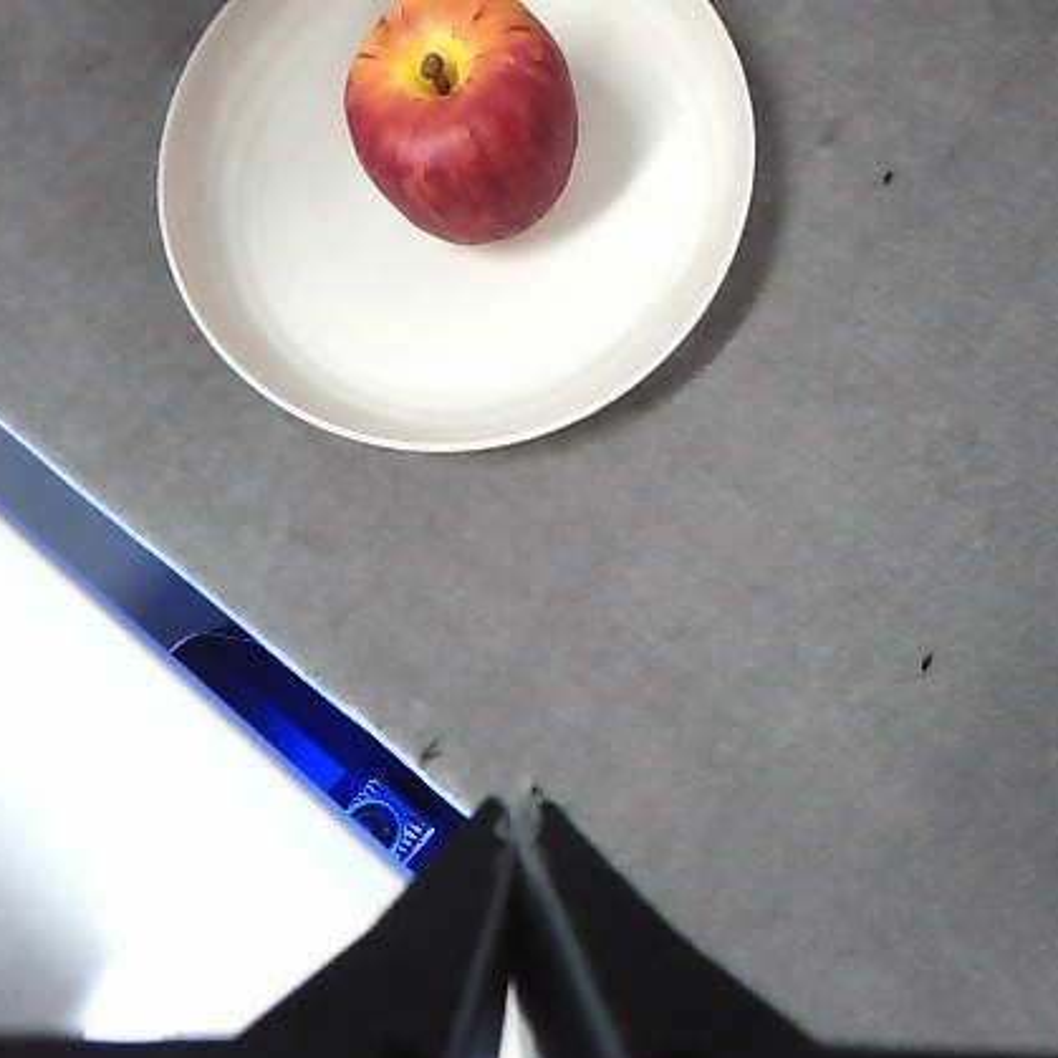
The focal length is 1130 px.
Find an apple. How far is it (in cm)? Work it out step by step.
Location: (463, 102)
Edge pixels: (349, 122), (576, 122)
Size in pixels = 576 - 349 = 227 px
Actual size: about 7.0 cm
Distance = focal length * actual size / size in pixels = 1130 * 7.0 / 227 = 34.8 cm
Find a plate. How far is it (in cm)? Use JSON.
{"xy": [400, 339], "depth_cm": 39.5}
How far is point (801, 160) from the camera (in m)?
0.394
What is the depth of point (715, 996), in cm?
8.7
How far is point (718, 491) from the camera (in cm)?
37.9
